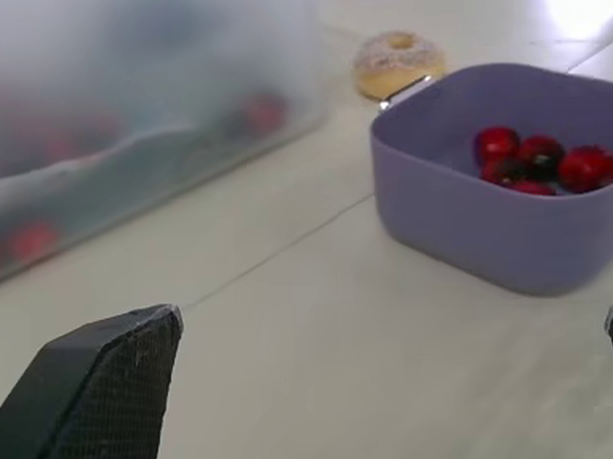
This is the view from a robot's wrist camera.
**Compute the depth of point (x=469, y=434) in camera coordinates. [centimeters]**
~24.6 cm.

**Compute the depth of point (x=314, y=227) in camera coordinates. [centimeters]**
~38.5 cm.

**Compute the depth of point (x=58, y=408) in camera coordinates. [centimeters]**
~6.4 cm.

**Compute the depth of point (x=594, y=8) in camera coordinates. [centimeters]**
~66.3 cm.

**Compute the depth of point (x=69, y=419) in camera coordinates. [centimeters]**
~6.3 cm.

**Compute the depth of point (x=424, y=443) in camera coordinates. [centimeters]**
~24.5 cm.

